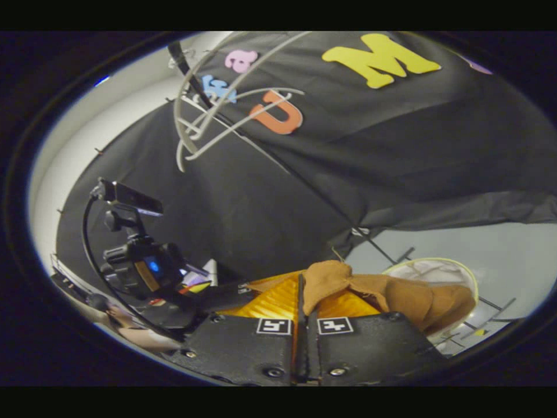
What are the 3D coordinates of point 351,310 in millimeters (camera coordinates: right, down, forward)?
(38, 62, 74)

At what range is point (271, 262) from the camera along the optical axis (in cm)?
138.3

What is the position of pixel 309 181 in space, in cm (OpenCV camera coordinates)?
(16.0, -16.6, 91.1)

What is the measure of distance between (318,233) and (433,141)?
1.010 meters

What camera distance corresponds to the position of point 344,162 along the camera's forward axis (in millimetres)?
769

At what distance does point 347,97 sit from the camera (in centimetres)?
52.2

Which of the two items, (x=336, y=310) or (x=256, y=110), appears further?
(x=256, y=110)

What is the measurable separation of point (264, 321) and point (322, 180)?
887 mm

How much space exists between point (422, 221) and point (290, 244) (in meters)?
0.975

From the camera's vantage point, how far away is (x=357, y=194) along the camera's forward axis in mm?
904

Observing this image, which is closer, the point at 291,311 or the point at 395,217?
the point at 291,311

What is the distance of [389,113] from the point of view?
0.496 meters

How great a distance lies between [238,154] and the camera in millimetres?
907

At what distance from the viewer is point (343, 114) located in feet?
1.976

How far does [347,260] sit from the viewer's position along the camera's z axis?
1.355 m

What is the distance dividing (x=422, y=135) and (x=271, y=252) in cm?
134.6

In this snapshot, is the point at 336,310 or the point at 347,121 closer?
the point at 336,310
